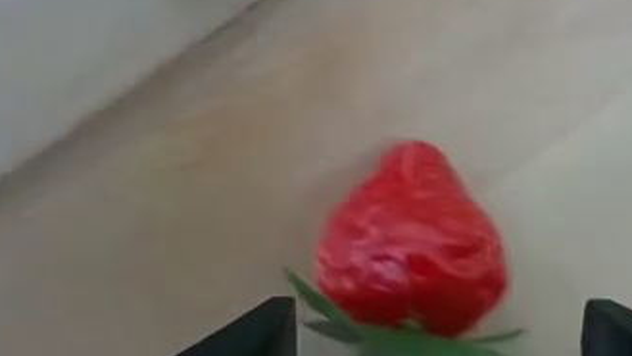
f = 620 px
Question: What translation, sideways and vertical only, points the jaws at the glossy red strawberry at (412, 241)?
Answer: Left: 0.2 inches, up: 0.7 inches.

